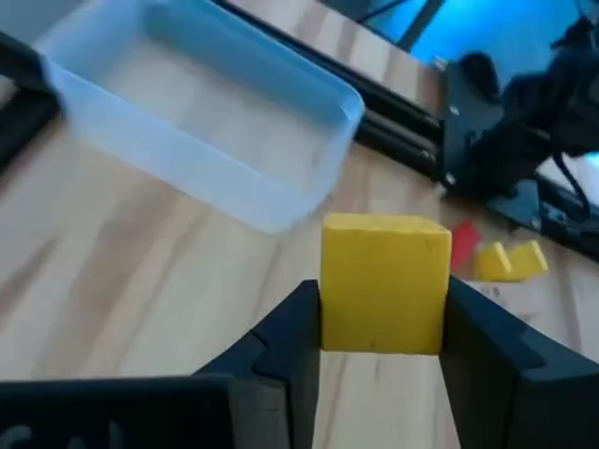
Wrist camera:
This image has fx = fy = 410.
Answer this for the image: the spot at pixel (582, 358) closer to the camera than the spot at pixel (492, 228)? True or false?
true
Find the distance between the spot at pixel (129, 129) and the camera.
261 millimeters
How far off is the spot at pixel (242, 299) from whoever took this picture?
272 millimeters
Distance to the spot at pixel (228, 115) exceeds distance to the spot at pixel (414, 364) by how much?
52 millimeters
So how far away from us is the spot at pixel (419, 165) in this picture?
389 millimeters
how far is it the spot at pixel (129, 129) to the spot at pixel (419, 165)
258 millimeters
